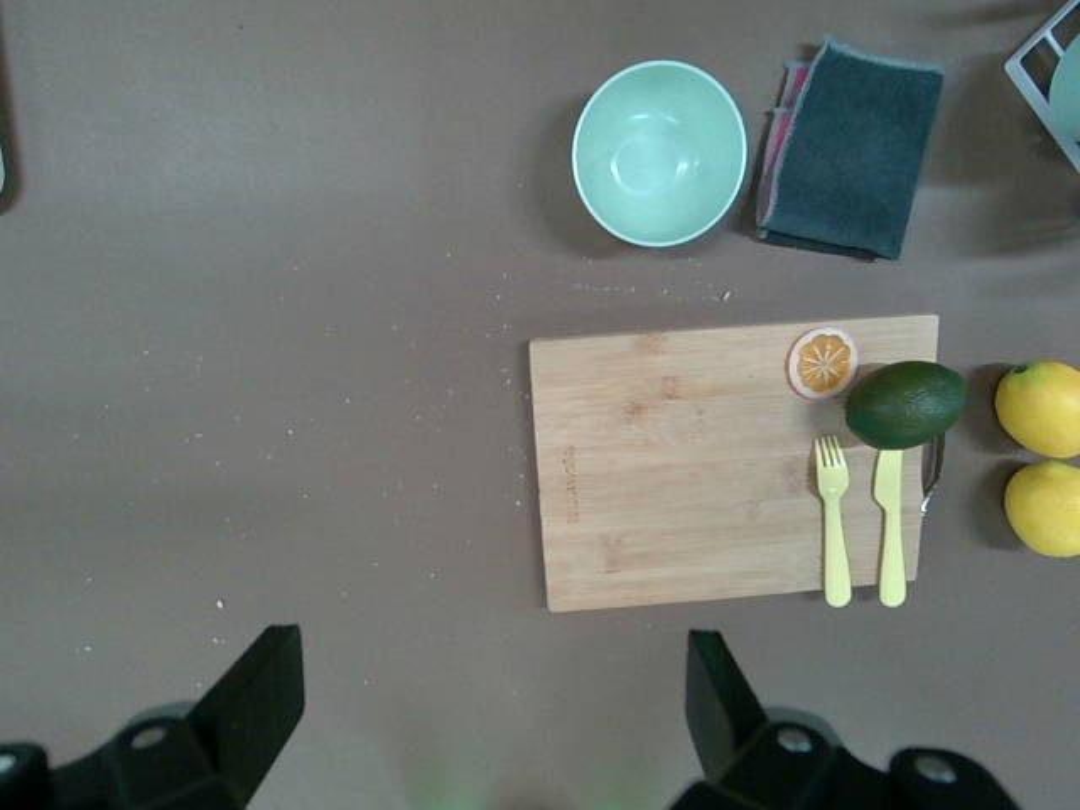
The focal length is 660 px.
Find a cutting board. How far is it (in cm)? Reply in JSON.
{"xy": [677, 434], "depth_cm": 52.9}
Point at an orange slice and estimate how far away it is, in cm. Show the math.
Position in the image: (822, 358)
Endpoints: (822, 328), (822, 397)
Size in pixels = 397 - 328 = 69 px
Real size ≈ 5.5 cm
Distance from the camera = focal length · real size / size in pixels = 660 · 5.5 / 69 = 52.6 cm
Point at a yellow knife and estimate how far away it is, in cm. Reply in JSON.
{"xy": [890, 459], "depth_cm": 53.8}
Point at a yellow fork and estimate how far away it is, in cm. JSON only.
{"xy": [827, 448], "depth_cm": 53.2}
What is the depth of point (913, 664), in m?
0.607
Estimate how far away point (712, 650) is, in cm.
13.4
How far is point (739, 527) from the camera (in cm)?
55.2
